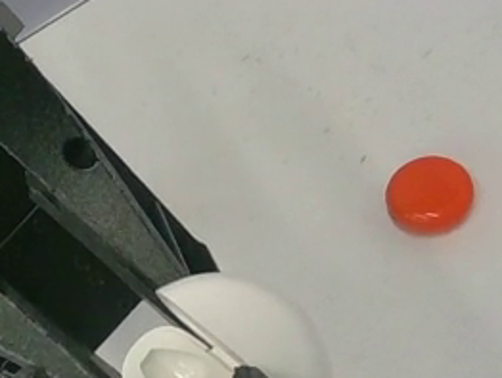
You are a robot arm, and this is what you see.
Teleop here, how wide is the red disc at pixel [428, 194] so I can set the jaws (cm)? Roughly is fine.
5 cm
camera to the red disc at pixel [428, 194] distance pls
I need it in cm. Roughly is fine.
43 cm
